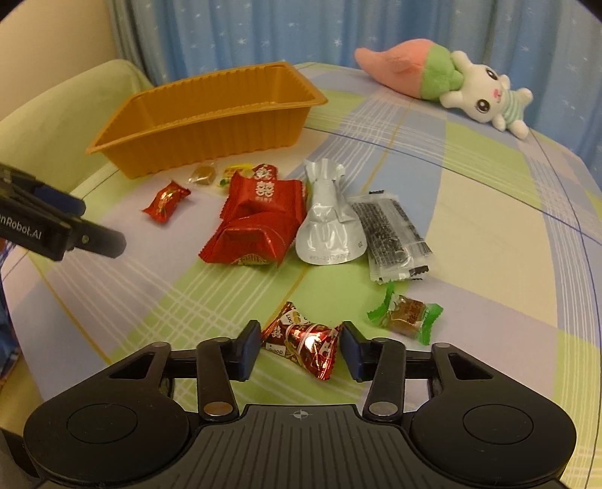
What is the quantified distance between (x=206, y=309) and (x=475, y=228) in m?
0.242

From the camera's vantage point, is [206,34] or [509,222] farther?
[206,34]

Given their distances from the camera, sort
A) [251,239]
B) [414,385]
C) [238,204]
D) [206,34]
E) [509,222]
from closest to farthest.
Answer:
[414,385], [251,239], [238,204], [509,222], [206,34]

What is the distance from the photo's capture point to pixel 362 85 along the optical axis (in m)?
0.492

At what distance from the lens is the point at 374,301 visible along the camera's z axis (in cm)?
18.5

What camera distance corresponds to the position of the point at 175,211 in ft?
0.808

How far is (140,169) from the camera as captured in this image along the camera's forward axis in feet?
0.918

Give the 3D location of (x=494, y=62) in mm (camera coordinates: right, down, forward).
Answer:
(472, -483, 428)

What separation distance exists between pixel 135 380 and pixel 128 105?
432 millimetres

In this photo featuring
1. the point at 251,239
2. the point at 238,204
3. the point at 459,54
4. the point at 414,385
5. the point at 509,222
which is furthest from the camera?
the point at 459,54

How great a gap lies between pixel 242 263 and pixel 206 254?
28mm

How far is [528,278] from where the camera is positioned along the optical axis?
191 millimetres

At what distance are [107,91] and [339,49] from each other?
926 mm

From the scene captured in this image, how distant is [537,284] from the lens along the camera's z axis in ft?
0.610

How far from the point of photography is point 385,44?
572 millimetres

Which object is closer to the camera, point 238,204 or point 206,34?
point 238,204

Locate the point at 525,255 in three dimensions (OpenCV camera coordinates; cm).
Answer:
(21.7, -0.6, 20.8)

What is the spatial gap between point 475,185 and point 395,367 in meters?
0.290

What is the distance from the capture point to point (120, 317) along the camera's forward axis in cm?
17.6

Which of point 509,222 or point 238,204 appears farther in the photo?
point 509,222

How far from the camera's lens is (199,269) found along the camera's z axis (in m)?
0.204

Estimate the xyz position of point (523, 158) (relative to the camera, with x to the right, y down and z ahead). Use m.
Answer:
(0.364, -0.167, 0.330)

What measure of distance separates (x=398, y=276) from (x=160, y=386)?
158 mm
